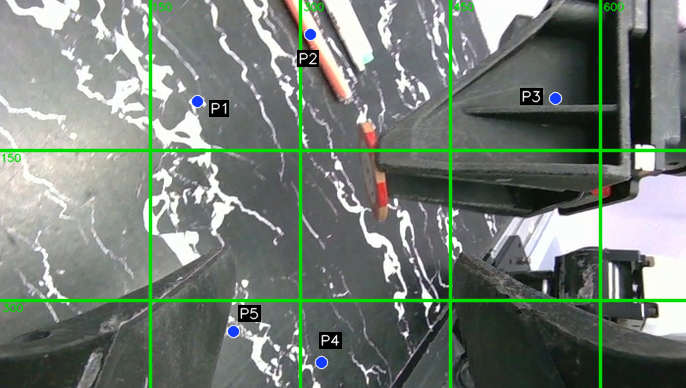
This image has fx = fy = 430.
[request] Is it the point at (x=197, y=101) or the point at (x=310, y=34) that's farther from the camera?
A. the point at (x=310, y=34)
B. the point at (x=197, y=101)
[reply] A
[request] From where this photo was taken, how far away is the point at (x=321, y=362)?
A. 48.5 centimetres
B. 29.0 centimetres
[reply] B
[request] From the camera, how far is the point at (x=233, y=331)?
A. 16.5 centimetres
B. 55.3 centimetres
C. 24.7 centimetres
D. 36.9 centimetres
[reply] C
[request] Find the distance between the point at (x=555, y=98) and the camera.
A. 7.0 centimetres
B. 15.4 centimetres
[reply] B
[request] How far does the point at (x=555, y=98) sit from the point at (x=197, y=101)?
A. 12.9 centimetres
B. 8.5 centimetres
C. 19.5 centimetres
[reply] C
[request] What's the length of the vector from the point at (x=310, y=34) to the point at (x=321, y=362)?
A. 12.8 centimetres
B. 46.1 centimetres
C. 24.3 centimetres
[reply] C
